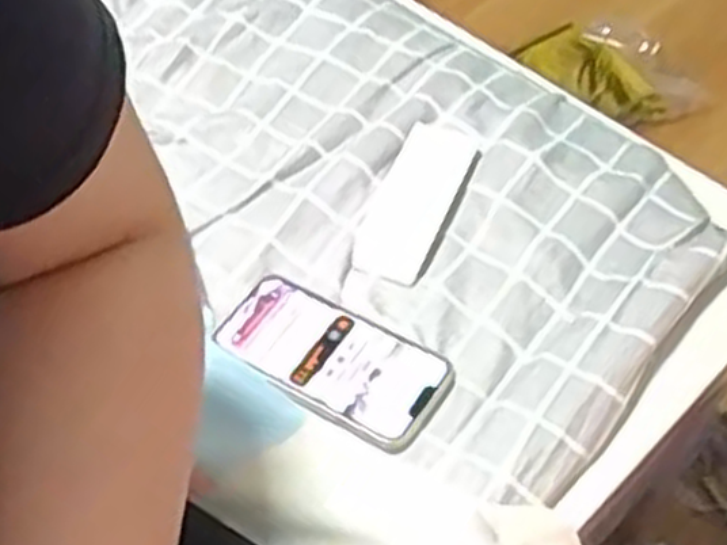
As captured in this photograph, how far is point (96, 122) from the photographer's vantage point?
345 mm

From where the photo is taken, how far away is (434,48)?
83.7 cm

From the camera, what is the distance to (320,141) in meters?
0.764

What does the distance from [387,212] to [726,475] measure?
0.517m

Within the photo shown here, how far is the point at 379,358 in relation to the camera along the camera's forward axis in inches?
25.27

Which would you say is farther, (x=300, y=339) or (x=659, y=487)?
(x=659, y=487)

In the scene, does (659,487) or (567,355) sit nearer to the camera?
(567,355)

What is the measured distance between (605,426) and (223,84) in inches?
15.57

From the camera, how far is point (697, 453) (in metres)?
1.032

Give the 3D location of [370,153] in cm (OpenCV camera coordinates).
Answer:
(0.5, -8.4, 75.3)

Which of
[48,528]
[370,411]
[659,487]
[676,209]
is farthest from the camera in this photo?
[659,487]

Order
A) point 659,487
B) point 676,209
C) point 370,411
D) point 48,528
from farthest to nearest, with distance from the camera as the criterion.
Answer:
point 659,487 → point 676,209 → point 370,411 → point 48,528

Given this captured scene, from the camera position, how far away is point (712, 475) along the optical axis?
3.370ft

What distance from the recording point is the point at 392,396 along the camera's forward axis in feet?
2.051

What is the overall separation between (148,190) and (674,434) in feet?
2.604

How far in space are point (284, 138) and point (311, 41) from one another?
103 mm

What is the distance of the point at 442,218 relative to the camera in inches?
28.90

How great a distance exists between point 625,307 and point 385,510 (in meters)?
0.235

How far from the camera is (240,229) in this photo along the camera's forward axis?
713 mm

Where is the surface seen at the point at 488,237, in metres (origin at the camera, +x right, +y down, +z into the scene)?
(0.084, -0.023, 0.704)

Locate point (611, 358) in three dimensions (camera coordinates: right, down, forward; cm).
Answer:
(14.9, 5.2, 62.3)

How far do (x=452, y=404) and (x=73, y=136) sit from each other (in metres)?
0.349

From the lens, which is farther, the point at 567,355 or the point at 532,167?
the point at 532,167
